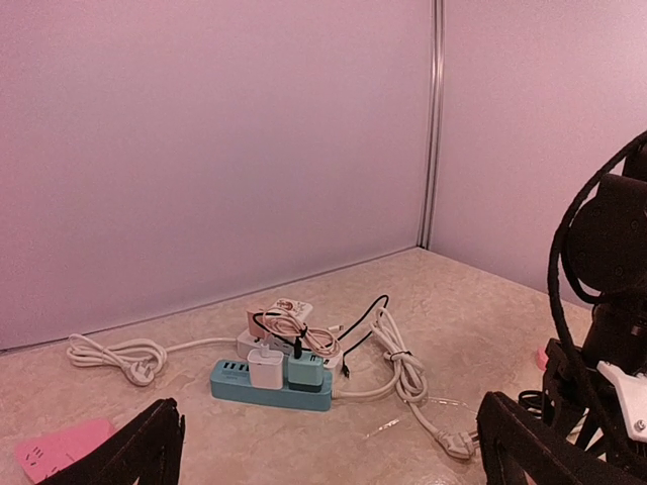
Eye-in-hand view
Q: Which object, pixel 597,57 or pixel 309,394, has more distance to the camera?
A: Pixel 597,57
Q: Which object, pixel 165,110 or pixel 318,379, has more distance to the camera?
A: Pixel 165,110
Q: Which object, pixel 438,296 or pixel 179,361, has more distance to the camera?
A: Pixel 438,296
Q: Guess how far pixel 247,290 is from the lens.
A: 30 inches
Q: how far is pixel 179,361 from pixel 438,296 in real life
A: 21 inches
